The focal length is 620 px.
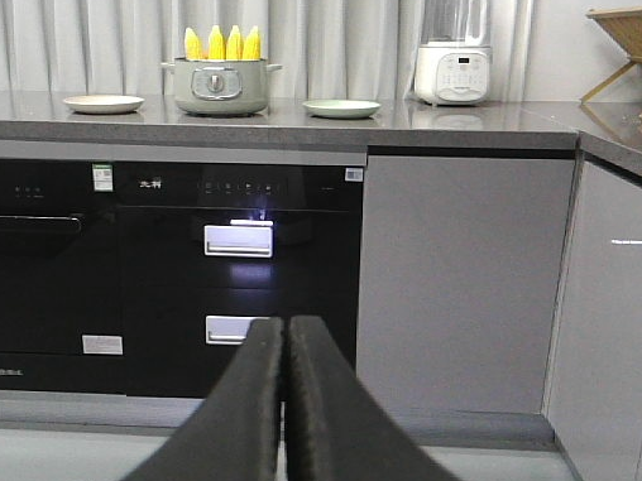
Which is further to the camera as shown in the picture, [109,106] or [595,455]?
[109,106]

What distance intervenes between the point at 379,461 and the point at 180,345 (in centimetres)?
158.1

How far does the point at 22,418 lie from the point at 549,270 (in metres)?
1.39

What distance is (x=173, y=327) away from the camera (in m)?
1.57

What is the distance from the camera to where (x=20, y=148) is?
1.42 m

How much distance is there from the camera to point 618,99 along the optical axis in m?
2.00

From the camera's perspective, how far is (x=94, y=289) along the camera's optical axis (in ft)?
5.04

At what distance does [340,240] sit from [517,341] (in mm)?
503

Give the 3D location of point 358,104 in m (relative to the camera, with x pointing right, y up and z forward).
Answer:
(0.100, 0.363, 1.654)

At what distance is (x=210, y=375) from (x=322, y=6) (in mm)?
1156

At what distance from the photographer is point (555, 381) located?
5.218ft

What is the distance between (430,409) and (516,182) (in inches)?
24.54

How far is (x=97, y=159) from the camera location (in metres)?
1.43

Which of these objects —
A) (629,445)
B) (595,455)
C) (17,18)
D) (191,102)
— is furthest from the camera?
(17,18)

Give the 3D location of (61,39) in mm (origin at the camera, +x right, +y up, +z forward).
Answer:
(-830, 643, 1947)

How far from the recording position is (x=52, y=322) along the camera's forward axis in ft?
5.13

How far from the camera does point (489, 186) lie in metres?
1.45

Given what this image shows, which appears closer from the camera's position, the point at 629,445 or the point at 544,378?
the point at 629,445

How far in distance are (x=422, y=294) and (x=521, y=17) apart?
37.97 inches

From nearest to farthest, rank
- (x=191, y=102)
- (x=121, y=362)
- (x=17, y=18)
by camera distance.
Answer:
1. (x=191, y=102)
2. (x=121, y=362)
3. (x=17, y=18)

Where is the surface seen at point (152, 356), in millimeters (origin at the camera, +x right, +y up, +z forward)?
(-430, -297, 1604)

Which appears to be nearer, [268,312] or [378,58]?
[268,312]

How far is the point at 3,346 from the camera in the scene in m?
1.58
